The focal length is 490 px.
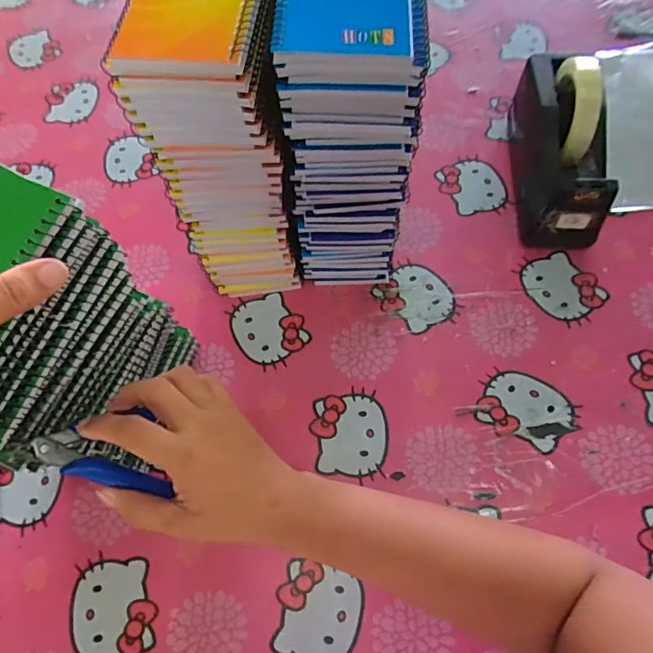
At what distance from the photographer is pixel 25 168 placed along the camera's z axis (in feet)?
2.07

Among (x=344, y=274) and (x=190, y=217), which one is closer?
(x=190, y=217)

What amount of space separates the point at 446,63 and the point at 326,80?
463 millimetres

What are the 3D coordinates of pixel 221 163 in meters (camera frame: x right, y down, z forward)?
(-0.078, -0.122, 0.363)

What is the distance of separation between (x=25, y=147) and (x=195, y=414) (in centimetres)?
56.0

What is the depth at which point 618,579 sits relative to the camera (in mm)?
300

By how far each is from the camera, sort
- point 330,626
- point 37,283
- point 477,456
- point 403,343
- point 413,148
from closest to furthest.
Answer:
point 37,283
point 413,148
point 330,626
point 477,456
point 403,343

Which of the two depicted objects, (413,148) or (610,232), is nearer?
(413,148)

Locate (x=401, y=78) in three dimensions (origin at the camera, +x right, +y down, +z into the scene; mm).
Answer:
(46, -152, 298)

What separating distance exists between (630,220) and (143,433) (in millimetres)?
567

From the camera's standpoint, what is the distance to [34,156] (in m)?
0.64

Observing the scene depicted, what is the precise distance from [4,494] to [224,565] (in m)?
0.23

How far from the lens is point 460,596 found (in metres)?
0.30

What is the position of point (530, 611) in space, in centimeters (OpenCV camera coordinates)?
(12.8, 17.7, 30.3)

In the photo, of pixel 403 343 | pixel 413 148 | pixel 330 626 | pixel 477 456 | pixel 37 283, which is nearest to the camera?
pixel 37 283

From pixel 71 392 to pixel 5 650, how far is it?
0.28m

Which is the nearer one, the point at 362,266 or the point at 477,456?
the point at 477,456

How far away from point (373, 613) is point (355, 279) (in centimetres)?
32.4

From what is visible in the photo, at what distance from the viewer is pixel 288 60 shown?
286mm

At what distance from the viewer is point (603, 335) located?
1.646ft

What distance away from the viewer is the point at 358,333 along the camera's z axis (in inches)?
20.39

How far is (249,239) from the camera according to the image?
47.3 cm

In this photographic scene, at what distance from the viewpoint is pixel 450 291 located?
20.95 inches
